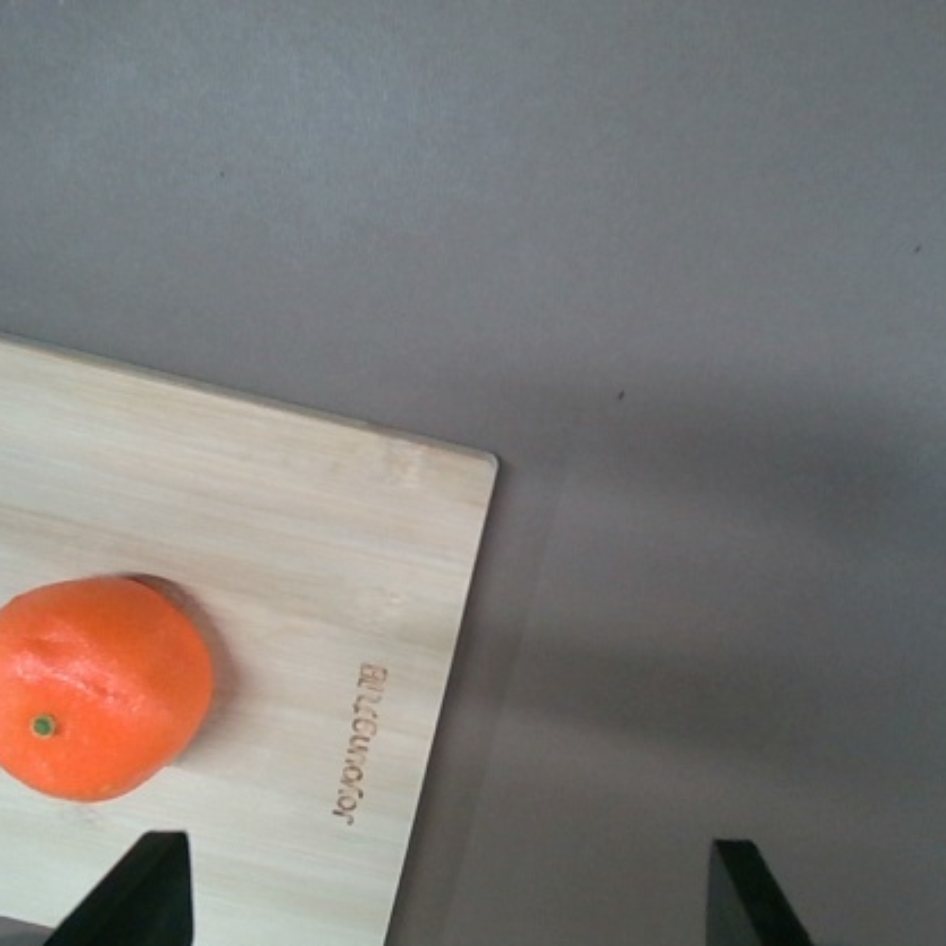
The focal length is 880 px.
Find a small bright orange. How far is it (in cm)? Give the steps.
Location: (89, 688)
Edge pixels: (15, 596), (160, 770)
Span in the image = sqrt((160 - 15)^2 + (770 - 596)^2) = 226 px
True span ≈ 7.4 cm
Distance = focal length * true span / span in the image = 880 * 7.4 / 226 = 28.8 cm
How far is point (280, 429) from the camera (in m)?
0.298
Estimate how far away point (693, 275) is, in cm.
29.0
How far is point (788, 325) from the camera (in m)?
0.293
